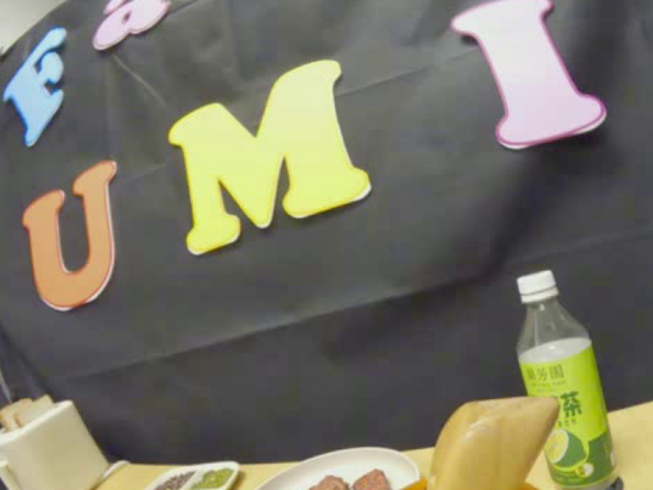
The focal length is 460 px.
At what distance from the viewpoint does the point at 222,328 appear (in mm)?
768

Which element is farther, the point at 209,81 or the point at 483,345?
the point at 209,81

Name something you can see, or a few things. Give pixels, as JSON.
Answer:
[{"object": "white boxy appliance", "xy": [45, 458]}]

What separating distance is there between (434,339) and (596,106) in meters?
0.464

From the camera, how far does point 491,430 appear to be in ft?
0.268

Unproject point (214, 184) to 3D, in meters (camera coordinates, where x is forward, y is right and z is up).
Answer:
(0.797, -0.210, 0.126)

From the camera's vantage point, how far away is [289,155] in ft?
2.460

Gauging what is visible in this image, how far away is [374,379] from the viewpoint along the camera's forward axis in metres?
0.681

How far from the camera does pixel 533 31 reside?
56.8cm

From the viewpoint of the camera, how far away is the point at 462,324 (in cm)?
62.7

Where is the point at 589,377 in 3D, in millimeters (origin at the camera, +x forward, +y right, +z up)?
(272, 190, -109)

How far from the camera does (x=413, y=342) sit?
0.657 meters

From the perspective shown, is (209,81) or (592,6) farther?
(209,81)

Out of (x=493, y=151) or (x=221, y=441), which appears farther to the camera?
(x=221, y=441)

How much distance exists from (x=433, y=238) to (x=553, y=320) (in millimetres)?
351

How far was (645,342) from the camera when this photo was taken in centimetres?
49.5

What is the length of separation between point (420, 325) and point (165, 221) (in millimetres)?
523

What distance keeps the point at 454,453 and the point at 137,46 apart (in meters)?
1.079
